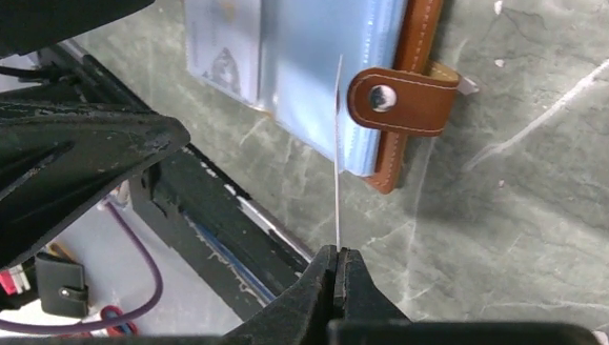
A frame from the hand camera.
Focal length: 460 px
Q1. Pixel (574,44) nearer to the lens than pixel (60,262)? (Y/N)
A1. Y

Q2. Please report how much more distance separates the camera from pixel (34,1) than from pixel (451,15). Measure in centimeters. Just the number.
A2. 4.7

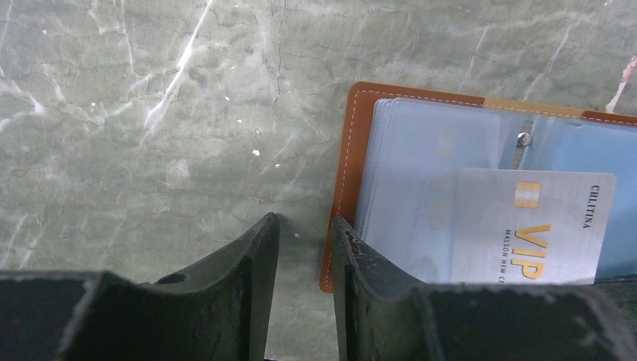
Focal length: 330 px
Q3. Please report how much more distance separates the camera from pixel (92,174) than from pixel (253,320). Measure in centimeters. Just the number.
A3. 5.6

